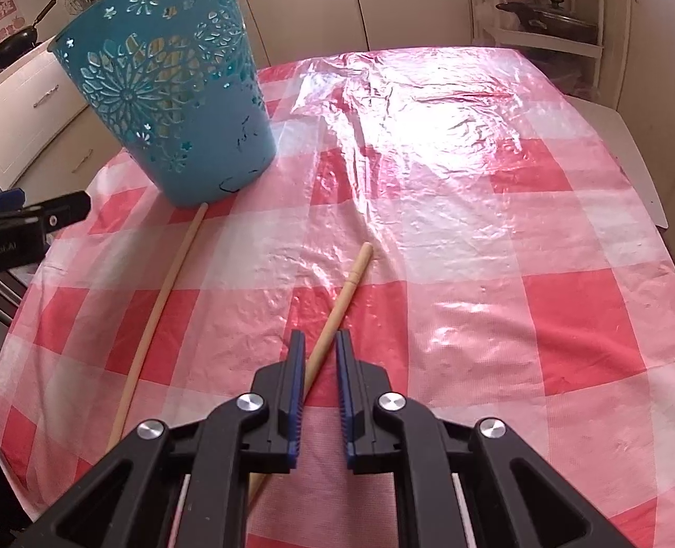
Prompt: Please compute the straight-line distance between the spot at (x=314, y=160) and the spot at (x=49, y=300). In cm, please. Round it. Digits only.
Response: 25

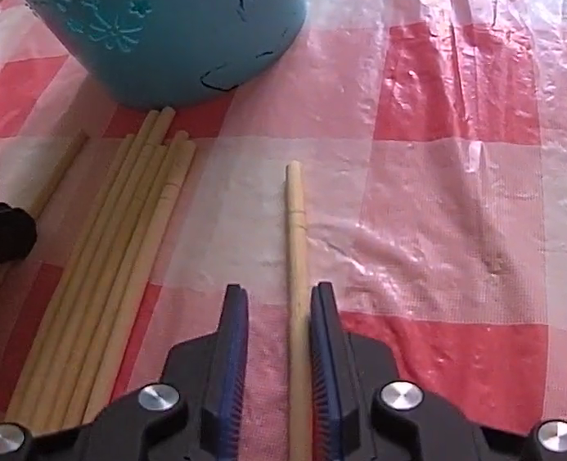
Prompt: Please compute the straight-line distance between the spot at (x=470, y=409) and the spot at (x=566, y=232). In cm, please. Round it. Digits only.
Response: 6

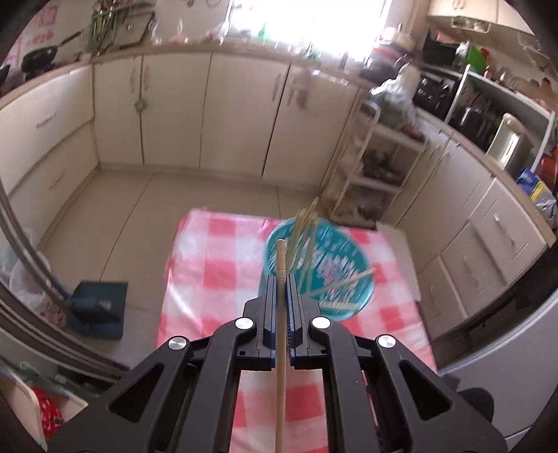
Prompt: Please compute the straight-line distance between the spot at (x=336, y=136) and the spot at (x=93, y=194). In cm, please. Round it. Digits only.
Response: 147

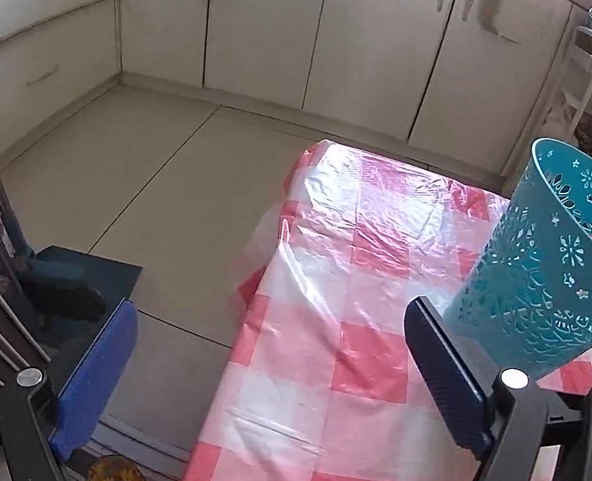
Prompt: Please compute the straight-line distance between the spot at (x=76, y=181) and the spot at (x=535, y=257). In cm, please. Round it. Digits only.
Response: 107

